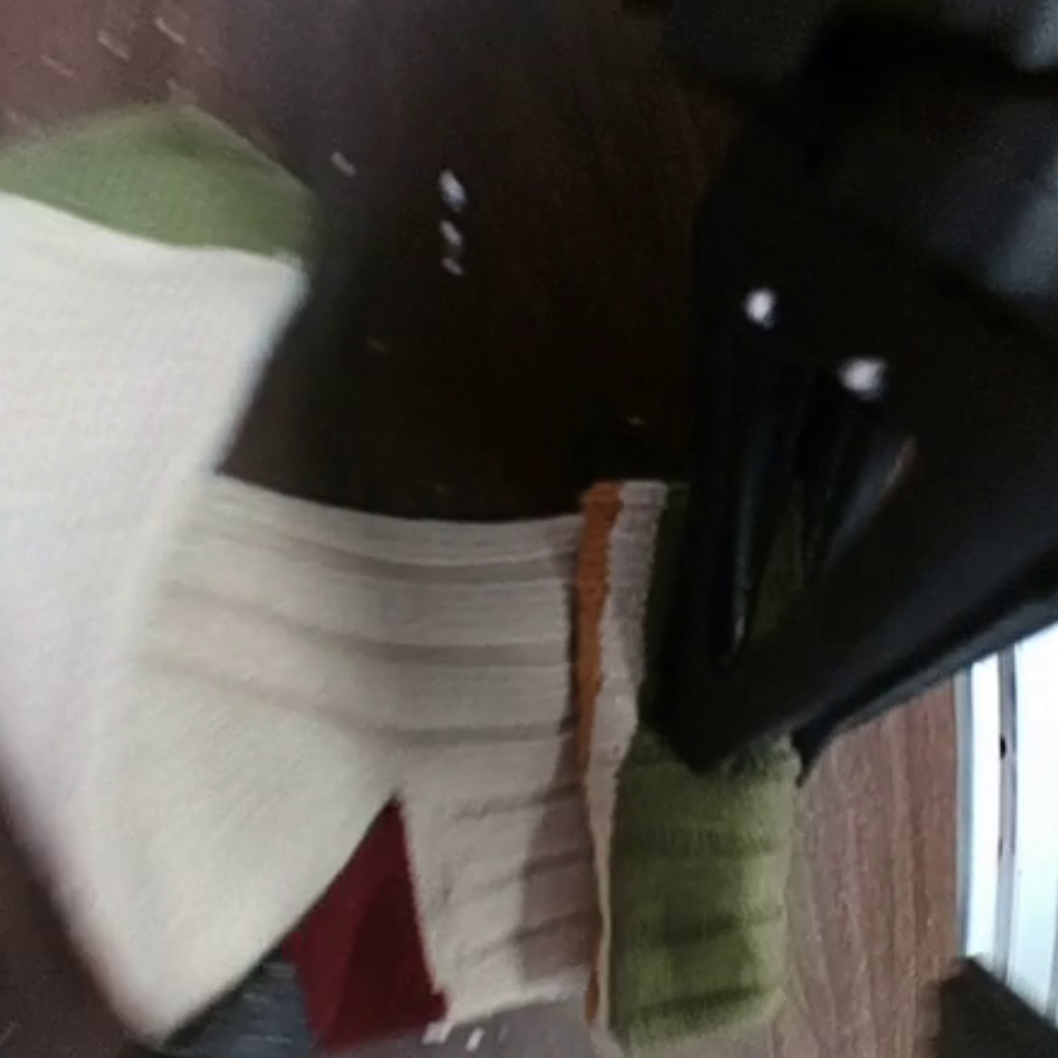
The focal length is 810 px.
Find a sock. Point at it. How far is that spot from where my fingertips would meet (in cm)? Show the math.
Where the fingertips would meet: at (620, 1010), depth ~ 9.3 cm
Sock: at (690, 844), depth ~ 11.1 cm
Ahead = object depth - fingertip depth = 11.1 - 9.3 = 1.8 cm
Right of the fingertips ~ 1.0 cm
Down from the fingertips ~ -1.7 cm
Total distance = sqrt(ahead**2 + right**2 + down**2) = sqrt(1.8**2 + 1.0**2 + (-1.7)**2) = 2.7 cm
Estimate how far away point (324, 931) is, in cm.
10.8
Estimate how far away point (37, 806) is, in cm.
9.1
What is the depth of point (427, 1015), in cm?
11.8
